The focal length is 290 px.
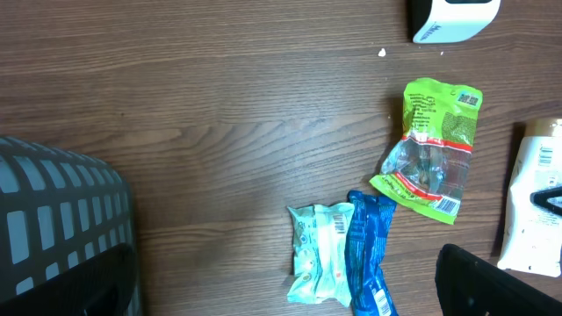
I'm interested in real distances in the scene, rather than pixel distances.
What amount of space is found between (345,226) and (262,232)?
0.348 feet

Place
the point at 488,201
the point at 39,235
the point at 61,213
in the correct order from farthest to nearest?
1. the point at 488,201
2. the point at 61,213
3. the point at 39,235

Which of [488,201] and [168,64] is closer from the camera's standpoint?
[168,64]

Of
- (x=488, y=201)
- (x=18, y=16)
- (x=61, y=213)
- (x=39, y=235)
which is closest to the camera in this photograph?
(x=39, y=235)

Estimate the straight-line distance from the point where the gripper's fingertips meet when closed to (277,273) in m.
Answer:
0.302

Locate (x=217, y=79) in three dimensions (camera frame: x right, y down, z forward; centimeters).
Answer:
(-8.4, -10.3, 37.0)

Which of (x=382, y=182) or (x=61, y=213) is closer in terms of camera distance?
(x=61, y=213)

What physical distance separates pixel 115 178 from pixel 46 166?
10.8 cm

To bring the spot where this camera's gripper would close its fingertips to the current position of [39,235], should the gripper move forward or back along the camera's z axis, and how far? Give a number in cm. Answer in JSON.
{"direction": "forward", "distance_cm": 7.7}

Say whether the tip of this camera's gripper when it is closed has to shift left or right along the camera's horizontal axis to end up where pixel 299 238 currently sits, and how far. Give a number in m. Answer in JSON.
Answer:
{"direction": "right", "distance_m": 0.023}

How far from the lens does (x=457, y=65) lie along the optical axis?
405 millimetres

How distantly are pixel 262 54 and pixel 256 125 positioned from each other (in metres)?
0.094

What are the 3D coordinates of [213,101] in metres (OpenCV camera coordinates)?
(-0.088, -0.075, 0.369)

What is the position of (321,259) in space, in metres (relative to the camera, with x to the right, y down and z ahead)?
(0.047, 0.120, 0.340)

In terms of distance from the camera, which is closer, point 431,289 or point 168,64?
point 168,64

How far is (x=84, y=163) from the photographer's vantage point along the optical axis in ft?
0.867

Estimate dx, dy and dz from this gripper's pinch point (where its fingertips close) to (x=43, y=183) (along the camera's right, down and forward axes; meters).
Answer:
(-0.158, -0.017, 0.092)

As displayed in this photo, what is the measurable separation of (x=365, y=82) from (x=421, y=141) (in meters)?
0.108

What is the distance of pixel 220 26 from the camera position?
14.63 inches

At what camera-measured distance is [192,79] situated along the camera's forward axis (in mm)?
367

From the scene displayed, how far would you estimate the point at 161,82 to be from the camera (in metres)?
0.363

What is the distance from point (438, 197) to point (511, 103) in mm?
192

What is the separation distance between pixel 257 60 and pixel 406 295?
1.244ft

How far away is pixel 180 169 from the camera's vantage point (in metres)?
0.364

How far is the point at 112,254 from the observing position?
0.081 m

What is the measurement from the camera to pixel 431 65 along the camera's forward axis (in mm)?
401

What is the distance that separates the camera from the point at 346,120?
387 millimetres
